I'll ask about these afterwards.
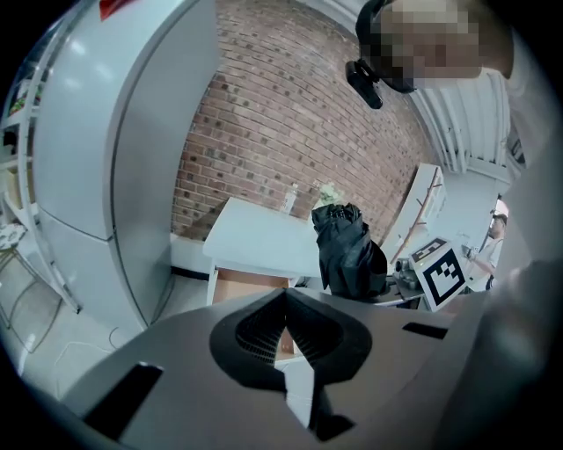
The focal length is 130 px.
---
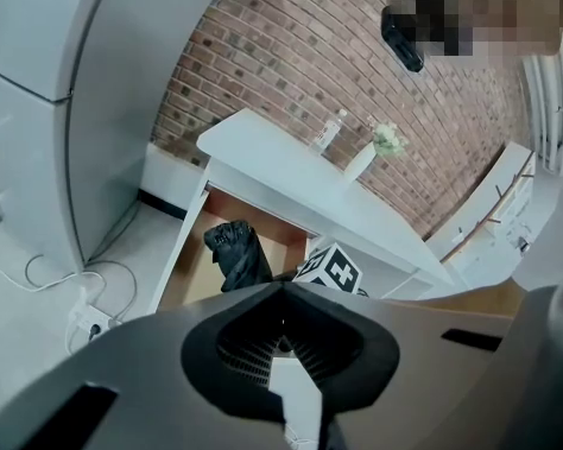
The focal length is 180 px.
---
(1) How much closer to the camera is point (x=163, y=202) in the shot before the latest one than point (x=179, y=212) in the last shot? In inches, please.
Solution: 16.3 inches.
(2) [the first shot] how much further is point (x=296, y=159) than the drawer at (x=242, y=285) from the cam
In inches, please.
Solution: Approximately 12.8 inches.
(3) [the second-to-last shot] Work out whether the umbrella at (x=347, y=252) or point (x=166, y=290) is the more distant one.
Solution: Point (x=166, y=290).
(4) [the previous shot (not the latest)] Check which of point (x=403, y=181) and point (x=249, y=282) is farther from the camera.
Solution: Point (x=403, y=181).
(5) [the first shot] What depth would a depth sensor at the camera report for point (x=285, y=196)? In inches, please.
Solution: Approximately 31.1 inches.
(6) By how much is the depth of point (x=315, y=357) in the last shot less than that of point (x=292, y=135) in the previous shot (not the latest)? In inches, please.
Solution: 26.2 inches.
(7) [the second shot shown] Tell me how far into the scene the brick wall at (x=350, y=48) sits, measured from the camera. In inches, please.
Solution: Approximately 20.3 inches.
